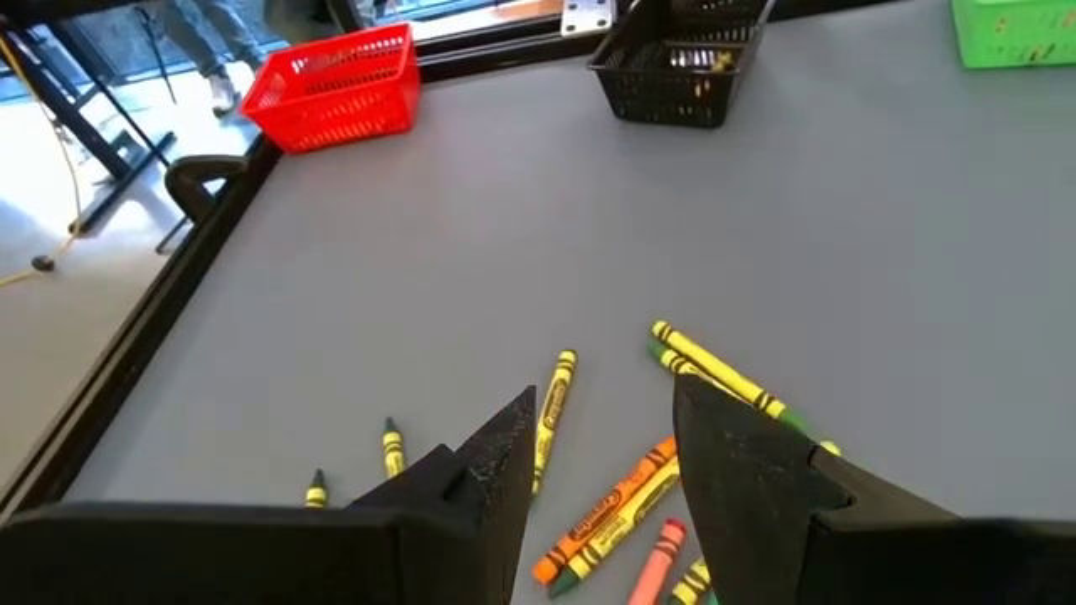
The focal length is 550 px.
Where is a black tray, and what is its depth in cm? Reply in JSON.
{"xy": [681, 76], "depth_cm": 38.5}
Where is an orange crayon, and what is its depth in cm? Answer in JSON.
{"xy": [609, 506], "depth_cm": 23.2}
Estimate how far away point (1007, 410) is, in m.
0.23
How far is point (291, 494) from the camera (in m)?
0.27
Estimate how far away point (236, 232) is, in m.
0.45
